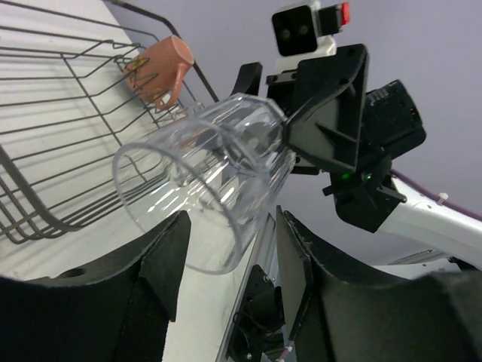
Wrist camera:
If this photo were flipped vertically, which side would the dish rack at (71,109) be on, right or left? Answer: left
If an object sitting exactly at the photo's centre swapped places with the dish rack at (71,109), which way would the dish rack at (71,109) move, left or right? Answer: right
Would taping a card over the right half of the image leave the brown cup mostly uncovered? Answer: yes
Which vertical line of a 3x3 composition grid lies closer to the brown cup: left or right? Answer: left
